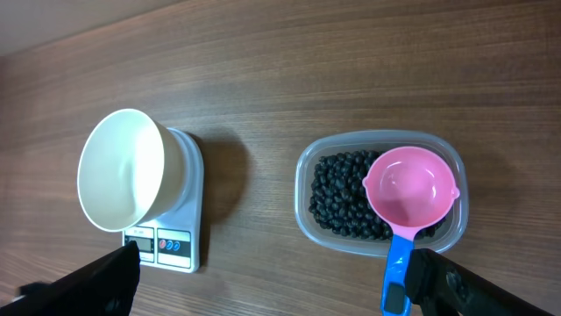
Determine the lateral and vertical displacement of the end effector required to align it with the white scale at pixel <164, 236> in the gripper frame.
Left 176 mm, then down 220 mm
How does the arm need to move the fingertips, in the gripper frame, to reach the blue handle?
Right 105 mm, then down 151 mm, then forward 103 mm
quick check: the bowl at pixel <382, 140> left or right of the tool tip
Right
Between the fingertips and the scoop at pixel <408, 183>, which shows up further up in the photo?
The scoop at pixel <408, 183>
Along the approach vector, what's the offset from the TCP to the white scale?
272 mm
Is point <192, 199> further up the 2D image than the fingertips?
Yes
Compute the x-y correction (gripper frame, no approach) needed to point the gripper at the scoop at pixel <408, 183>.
Right 127 mm, then down 67 mm
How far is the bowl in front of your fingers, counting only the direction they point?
196 mm
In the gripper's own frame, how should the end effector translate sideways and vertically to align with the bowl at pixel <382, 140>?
Right 104 mm, then down 31 mm
